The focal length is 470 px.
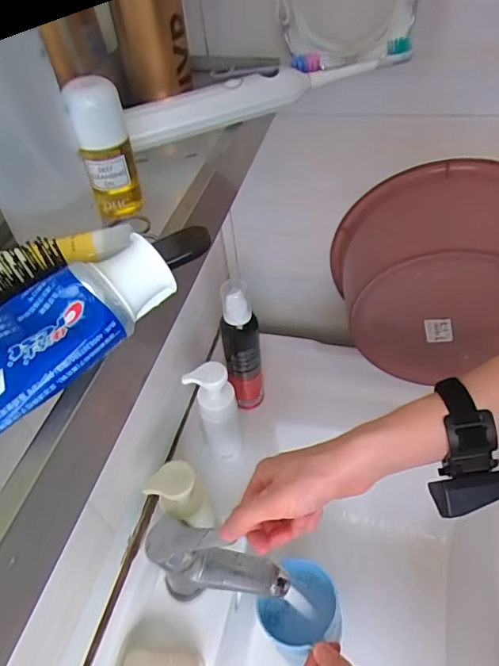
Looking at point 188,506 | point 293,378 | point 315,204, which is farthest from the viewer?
point 293,378

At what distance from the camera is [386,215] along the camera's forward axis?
24.52 inches

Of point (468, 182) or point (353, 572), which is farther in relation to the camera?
point (353, 572)

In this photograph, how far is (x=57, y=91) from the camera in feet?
0.767

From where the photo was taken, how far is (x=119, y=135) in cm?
26.1

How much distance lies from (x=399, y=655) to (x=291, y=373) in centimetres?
39.1

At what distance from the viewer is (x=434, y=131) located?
0.574m

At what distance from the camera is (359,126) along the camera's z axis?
1.899 feet

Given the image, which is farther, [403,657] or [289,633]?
[403,657]

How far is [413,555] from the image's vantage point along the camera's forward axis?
2.109 ft

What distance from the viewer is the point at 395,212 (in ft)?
2.030

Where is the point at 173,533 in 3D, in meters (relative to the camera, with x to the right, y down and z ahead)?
(-0.074, 0.196, 0.459)

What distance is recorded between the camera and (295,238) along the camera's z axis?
668 millimetres

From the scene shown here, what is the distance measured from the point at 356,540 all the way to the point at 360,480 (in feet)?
1.049

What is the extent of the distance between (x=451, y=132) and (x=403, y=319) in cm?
22.9

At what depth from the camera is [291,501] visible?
0.383 m

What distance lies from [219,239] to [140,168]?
380 millimetres

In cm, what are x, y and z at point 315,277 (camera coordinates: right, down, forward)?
(10.3, -8.6, 73.2)

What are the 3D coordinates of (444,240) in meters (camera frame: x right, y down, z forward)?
(0.263, -0.124, 0.635)

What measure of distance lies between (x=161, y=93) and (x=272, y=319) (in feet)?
1.633

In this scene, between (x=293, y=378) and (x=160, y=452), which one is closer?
(x=160, y=452)

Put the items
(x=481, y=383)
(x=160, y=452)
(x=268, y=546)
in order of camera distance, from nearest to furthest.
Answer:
(x=481, y=383) < (x=268, y=546) < (x=160, y=452)

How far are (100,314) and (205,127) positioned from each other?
0.210 metres
